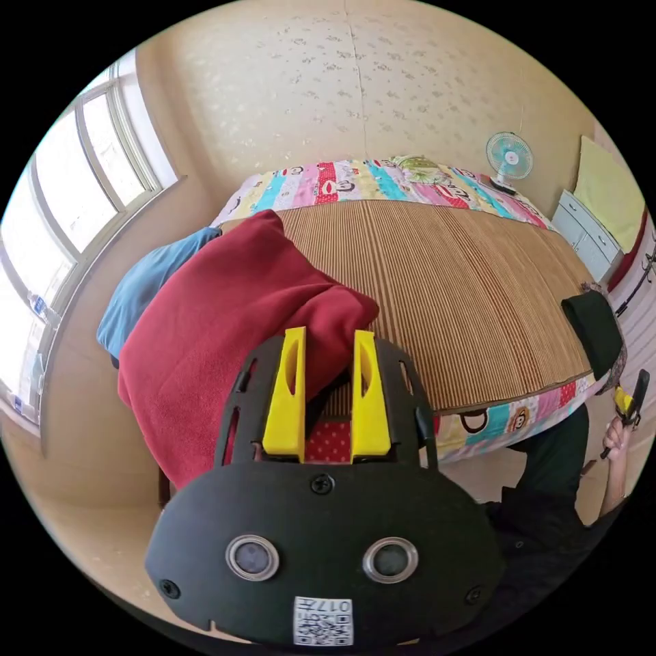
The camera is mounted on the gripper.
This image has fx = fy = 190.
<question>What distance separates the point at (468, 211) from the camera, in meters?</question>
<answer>0.867 meters</answer>
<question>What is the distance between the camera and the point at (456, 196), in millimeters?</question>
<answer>980 millimeters</answer>
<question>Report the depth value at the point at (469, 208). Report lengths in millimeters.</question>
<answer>895 millimeters</answer>
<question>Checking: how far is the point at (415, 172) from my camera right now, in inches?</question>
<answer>44.7 inches</answer>
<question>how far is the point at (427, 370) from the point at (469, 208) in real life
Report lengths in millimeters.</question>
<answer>1213 millimeters</answer>
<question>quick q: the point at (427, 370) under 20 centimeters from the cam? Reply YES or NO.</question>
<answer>NO</answer>
